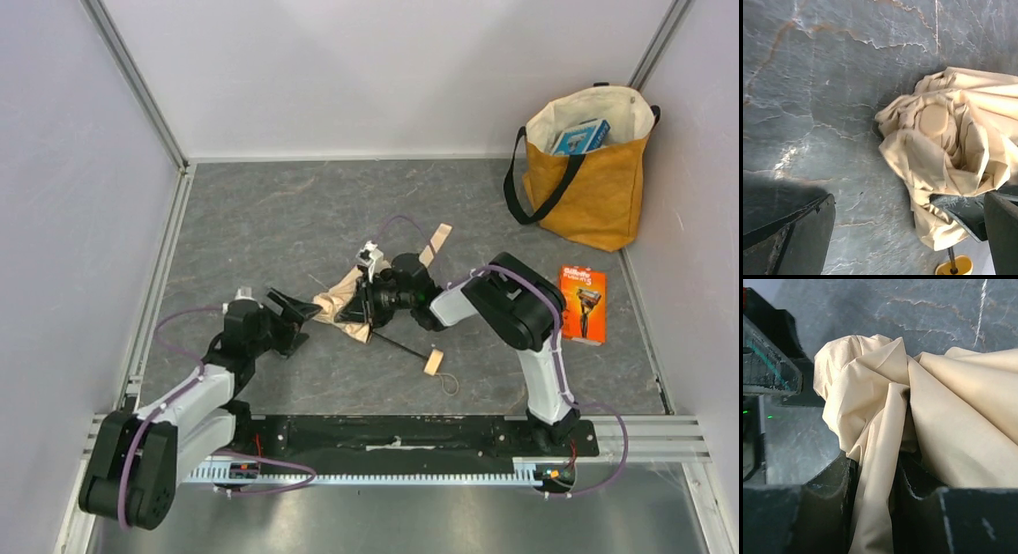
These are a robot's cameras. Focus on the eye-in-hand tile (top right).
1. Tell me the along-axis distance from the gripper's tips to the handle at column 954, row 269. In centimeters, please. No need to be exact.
To be level with the handle at column 954, row 269, the gripper must still advance 5cm.
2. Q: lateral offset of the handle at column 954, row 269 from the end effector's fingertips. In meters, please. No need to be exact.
The side-to-side move that centers the gripper on the handle at column 954, row 269 is 0.06m to the right.
